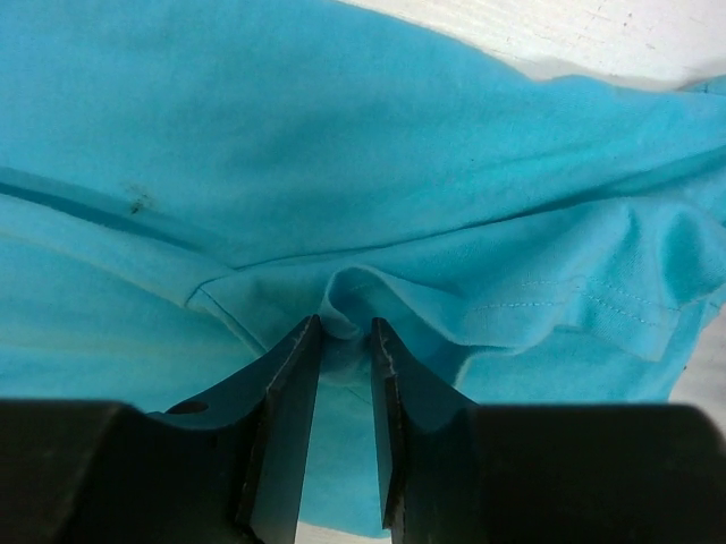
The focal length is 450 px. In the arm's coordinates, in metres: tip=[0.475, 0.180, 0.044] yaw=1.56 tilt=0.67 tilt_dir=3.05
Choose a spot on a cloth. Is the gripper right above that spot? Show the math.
Cloth: pixel (230, 169)
Spot straight below the gripper: (344, 322)
Offset right in the image ≈ -0.038 m
Offset up in the image ≈ 0.052 m
Image right, in the arm's axes = (cos(yaw), sin(yaw)) = (cos(1.56), sin(1.56)) = (0.011, 1.000)
Image up, in the arm's axes = (-sin(yaw), cos(yaw)) = (-1.000, 0.011)
Move = offset right · image right + offset up · image up = -0.038 · (0.011, 1.000) + 0.052 · (-1.000, 0.011) = (-0.052, -0.037) m
Target = tip + move = (0.475, 0.180) + (-0.052, -0.037) = (0.423, 0.143) m
Distance to move = √((-0.052)² + (-0.037)²) = 0.064 m
Lined up (within 0.02 m)? 0.064 ≥ 0.02, so no
